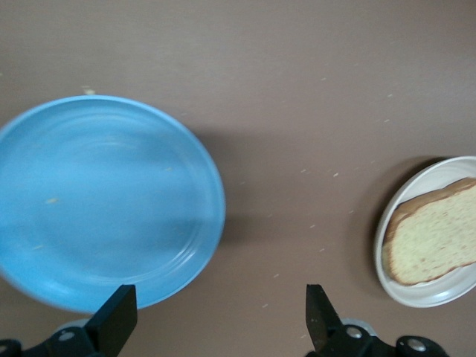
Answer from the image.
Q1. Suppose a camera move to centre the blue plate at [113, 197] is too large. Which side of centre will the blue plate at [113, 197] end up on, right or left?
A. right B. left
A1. A.

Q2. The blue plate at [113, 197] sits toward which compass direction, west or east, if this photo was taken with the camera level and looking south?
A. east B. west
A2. A.

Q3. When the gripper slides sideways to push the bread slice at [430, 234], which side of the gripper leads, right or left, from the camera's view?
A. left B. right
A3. B.

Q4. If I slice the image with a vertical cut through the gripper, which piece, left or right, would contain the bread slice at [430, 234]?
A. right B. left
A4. A.

